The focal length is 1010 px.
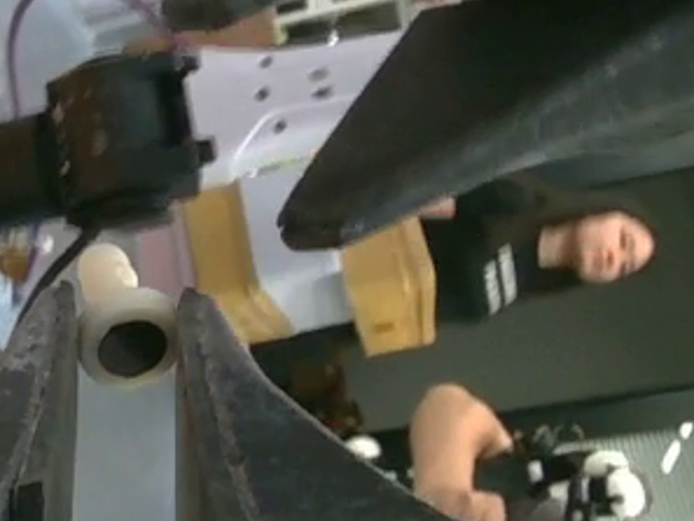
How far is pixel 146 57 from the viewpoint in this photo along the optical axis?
49.8 centimetres

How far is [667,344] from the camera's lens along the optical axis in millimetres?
4758

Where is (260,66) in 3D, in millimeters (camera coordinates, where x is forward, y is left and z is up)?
(512, 45, 99)

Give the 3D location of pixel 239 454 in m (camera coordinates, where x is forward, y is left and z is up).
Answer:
(0.087, 0.009, -0.016)

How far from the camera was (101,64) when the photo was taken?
49.4 centimetres

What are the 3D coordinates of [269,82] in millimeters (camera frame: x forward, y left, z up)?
(510, 40, 90)

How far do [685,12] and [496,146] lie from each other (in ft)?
0.121

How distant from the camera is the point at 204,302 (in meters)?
0.134

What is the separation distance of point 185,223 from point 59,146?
16.08 inches

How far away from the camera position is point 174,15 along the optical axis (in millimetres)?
148

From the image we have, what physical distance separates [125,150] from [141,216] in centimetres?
3.7

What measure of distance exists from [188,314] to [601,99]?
0.082 metres

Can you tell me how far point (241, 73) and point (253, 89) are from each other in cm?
1.0

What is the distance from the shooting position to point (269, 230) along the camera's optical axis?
0.868 m

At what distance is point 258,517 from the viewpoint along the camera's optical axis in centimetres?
7.1

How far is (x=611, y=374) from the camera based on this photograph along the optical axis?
473.4 centimetres

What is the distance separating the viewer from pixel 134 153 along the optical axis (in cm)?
48.8
